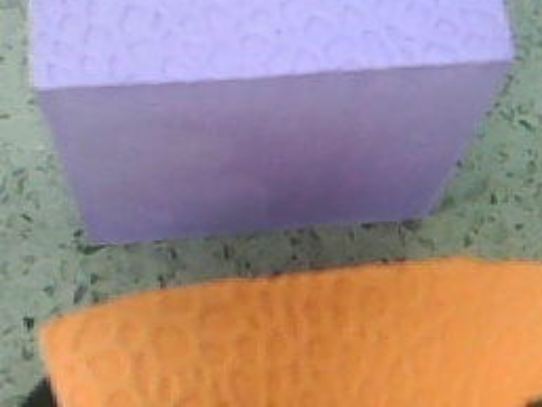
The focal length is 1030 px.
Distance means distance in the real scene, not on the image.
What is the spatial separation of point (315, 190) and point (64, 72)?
53 millimetres

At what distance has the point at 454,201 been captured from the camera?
18.6 centimetres

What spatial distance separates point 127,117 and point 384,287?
0.152 ft

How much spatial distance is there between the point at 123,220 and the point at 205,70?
4.9 cm

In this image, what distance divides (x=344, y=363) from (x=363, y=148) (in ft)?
0.180

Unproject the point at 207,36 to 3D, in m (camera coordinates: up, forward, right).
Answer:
(0.021, 0.129, -0.008)

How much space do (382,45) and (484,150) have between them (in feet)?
0.218

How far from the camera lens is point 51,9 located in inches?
5.10

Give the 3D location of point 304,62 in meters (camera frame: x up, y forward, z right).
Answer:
(0.018, 0.128, 0.004)

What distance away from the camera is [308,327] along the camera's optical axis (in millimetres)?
104

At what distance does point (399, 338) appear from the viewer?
0.105 meters

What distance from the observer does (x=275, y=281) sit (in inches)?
4.10

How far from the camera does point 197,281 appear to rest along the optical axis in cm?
18.0

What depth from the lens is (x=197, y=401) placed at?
0.102 metres

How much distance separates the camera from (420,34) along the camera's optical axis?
13.1 cm

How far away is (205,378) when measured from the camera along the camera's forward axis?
102mm

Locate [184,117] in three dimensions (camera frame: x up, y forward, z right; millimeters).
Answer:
(11, 136, -11)
